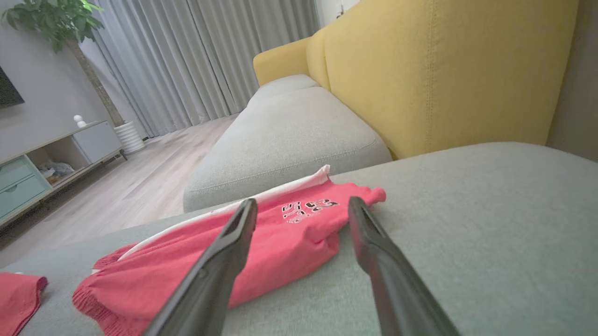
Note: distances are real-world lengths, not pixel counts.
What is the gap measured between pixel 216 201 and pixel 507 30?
663 millimetres

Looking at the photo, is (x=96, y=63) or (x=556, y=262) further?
(x=96, y=63)

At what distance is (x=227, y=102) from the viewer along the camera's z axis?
3.387m

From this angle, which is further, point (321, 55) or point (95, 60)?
point (95, 60)

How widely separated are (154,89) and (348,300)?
398.8cm

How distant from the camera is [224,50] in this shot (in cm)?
305.5

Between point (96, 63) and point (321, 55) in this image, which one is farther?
point (96, 63)

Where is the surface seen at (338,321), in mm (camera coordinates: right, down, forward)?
(29, 100, 169)

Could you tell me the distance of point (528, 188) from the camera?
242mm

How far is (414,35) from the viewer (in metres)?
0.417

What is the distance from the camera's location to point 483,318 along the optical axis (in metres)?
0.148

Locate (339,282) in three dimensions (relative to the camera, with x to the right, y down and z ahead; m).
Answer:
(0.034, 0.081, 0.196)

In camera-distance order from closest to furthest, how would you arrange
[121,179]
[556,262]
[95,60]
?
1. [556,262]
2. [121,179]
3. [95,60]

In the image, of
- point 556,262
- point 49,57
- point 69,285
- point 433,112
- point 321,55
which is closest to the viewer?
point 556,262

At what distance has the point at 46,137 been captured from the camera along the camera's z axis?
2.109 meters

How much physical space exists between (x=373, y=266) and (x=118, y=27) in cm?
419.6

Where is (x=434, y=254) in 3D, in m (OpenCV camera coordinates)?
(0.117, 0.058, 0.198)

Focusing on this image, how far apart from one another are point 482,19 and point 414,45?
0.108 meters

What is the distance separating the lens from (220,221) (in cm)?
27.5

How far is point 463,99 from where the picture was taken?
0.426 metres

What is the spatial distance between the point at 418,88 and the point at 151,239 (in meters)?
0.514

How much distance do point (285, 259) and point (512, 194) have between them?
249 millimetres

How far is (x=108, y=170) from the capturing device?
243.4 cm
